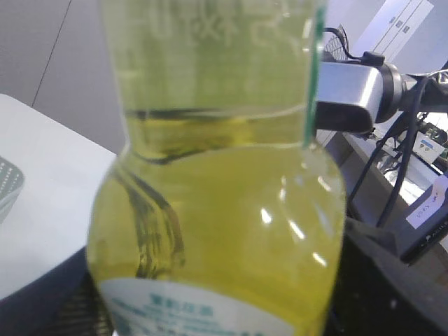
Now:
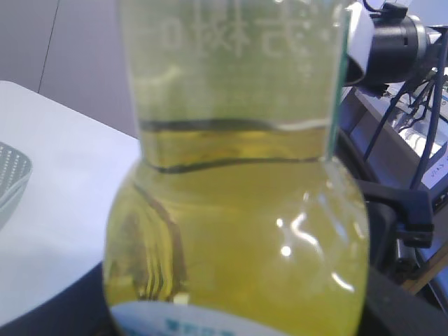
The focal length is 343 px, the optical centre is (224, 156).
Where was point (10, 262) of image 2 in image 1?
out of view
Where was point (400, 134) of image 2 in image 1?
[385, 175]
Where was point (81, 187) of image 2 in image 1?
[69, 205]
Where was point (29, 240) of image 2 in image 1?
[12, 256]
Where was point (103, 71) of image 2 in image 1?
[100, 93]
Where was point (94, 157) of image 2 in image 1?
[85, 177]
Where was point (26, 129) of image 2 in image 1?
[19, 144]
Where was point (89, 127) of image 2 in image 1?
[82, 146]
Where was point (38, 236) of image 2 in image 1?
[22, 252]
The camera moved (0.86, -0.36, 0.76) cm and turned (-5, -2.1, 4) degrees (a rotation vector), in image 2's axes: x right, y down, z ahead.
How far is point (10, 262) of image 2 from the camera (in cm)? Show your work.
In image 1: out of view, so can't triangulate
Depth by eye: about 41.0 cm
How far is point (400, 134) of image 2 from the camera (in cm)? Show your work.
In image 1: (385, 175)
Lens distortion: small
With the camera's turn undone = (385, 175) rotated by (5, 2.1, -4) degrees = (401, 133)
Shift in x = 401 - 400 = 1 px, too small to triangulate
Depth by eye: about 173.0 cm
